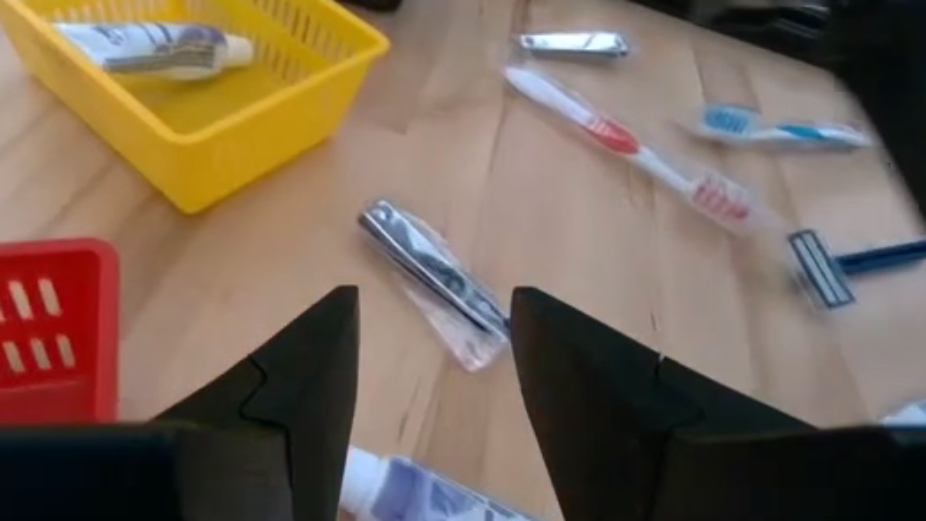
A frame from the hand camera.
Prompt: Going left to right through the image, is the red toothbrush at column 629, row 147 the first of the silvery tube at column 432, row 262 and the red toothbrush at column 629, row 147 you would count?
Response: no

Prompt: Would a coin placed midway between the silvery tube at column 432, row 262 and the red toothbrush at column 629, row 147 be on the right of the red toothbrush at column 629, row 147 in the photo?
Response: no

